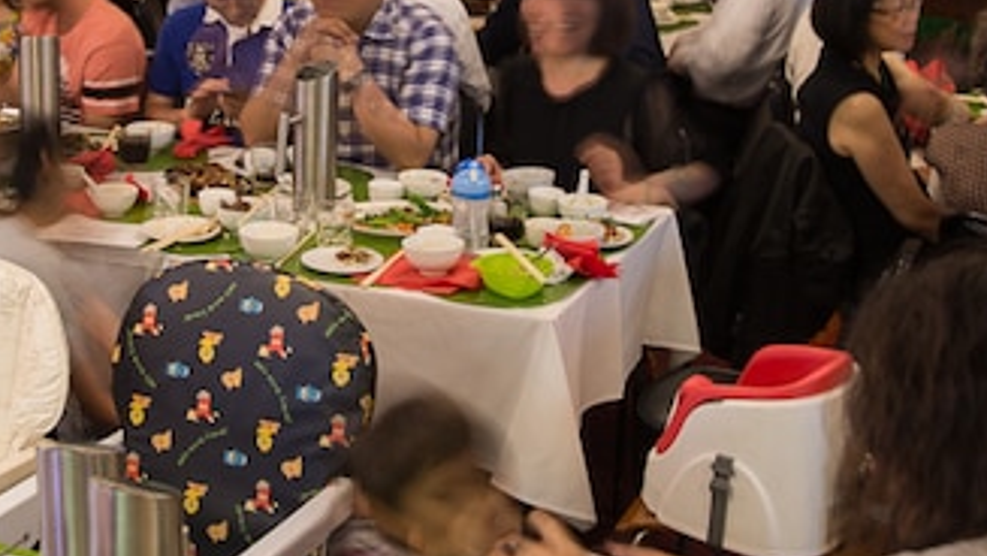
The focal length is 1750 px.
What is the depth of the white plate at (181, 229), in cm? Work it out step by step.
Endpoints: (142, 235), (222, 225)
Real size ~ 19.1 cm
Size in the image = sqrt((222 - 142)**2 + (235 - 225)**2) = 81 px
Depth = focal length * real size / size in the image = 1750 * 19.1 / 81 = 412.7 cm
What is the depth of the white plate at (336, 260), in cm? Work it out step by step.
Endpoints: (298, 258), (383, 264)
Real size ~ 19.2 cm
Size in the image = sqrt((383 - 298)**2 + (264 - 258)**2) = 85 px
Depth = focal length * real size / size in the image = 1750 * 19.2 / 85 = 395.3 cm
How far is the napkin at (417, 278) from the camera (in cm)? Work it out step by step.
Endpoints: (371, 279), (480, 279)
Real size ~ 23.6 cm
Size in the image = 480 - 371 = 109 px
Depth = focal length * real size / size in the image = 1750 * 23.6 / 109 = 378.9 cm
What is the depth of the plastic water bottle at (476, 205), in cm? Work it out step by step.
Endpoints: (469, 158), (478, 251)
Real size ~ 21.0 cm
Size in the image = sqrt((478 - 469)**2 + (251 - 158)**2) = 93 px
Depth = focal length * real size / size in the image = 1750 * 21.0 / 93 = 395.2 cm
